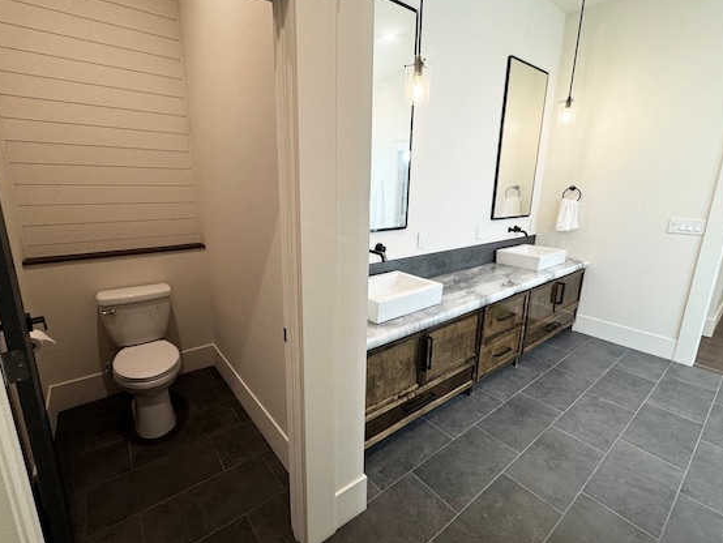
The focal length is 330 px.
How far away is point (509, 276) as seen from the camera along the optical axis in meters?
2.62

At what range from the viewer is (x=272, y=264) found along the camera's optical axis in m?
1.51

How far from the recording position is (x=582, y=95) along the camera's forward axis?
9.89 feet

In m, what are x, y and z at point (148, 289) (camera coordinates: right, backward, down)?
(-1.40, -2.06, 0.11)

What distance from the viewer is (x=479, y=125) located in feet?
8.37

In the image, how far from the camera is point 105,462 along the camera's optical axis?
1685 millimetres

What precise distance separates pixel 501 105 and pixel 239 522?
10.5ft

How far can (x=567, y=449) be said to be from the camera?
193cm

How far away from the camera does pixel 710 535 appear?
58.7 inches

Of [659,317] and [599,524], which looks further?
[659,317]

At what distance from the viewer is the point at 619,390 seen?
248 centimetres

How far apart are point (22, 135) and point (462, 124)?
273cm

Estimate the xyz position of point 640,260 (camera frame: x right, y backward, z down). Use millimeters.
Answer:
(2401, -2951, -101)

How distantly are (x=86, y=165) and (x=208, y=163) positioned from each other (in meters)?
0.70

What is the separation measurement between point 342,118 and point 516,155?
2433 mm

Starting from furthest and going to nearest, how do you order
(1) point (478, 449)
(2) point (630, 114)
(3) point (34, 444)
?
1. (2) point (630, 114)
2. (1) point (478, 449)
3. (3) point (34, 444)

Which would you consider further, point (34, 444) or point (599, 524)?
point (599, 524)

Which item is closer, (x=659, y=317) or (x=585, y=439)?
(x=585, y=439)

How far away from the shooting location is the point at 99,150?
191cm

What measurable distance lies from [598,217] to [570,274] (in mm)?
620

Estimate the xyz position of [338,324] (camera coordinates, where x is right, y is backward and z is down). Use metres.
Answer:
(-0.09, -1.21, 0.19)

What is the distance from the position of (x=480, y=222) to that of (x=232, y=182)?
204 cm

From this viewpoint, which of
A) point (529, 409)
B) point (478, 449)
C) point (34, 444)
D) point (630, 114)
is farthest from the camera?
point (630, 114)
